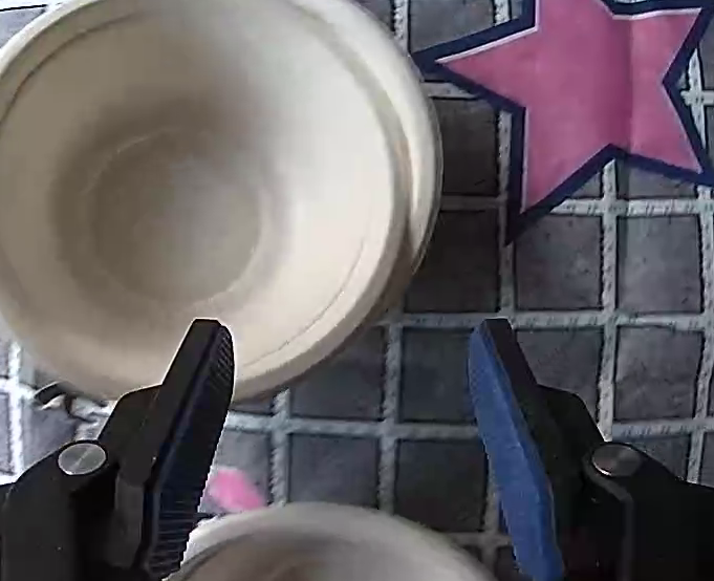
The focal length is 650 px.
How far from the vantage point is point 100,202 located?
197 mm

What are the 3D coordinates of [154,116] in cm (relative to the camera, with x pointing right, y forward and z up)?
(-6.6, 19.7, 5.5)

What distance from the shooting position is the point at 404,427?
0.239 meters

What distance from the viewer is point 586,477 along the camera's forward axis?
0.083 metres

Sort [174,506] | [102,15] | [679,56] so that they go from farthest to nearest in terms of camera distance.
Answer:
1. [679,56]
2. [102,15]
3. [174,506]

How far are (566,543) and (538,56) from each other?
204 mm

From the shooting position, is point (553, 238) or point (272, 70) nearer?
point (272, 70)

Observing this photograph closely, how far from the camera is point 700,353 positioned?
0.735ft

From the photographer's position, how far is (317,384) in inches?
9.48

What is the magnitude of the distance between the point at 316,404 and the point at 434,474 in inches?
2.04

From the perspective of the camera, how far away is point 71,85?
18.1cm

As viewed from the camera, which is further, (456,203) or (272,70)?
(456,203)

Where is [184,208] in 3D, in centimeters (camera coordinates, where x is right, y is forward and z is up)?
(-5.6, 20.4, 2.6)

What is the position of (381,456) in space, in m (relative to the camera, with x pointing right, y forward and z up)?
(0.009, 0.239, -0.063)

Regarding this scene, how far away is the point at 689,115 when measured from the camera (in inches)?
8.89

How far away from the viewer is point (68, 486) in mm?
75

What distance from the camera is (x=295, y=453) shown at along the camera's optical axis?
0.241 meters

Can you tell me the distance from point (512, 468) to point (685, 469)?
0.175 m

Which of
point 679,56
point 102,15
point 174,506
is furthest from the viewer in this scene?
point 679,56

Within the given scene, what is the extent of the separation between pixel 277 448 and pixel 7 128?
0.488ft

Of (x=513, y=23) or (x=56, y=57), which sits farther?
(x=513, y=23)

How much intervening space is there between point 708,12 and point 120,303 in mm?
253

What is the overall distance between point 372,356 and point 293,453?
49 mm
